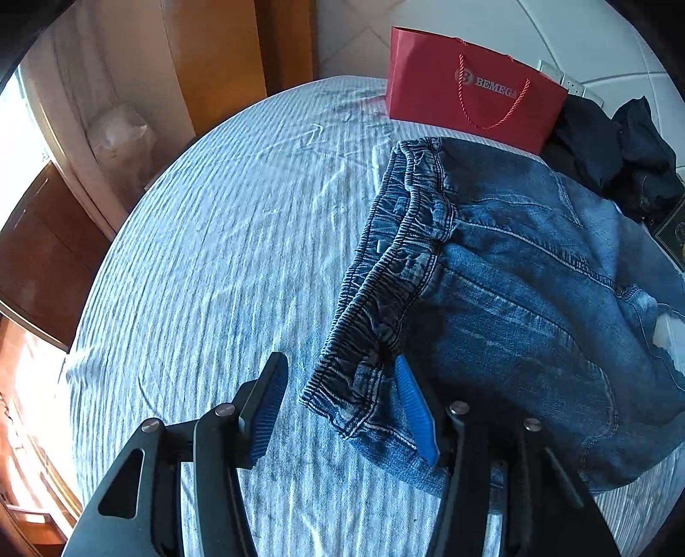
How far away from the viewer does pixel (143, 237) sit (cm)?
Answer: Around 21.4 cm.
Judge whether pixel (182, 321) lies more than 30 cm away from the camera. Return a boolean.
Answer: False
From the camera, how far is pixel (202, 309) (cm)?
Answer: Around 17.6 cm.
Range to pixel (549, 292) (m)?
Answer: Around 0.154 m.
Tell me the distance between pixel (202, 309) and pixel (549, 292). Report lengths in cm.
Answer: Around 26.0 cm.
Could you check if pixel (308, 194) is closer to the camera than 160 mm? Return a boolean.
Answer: False
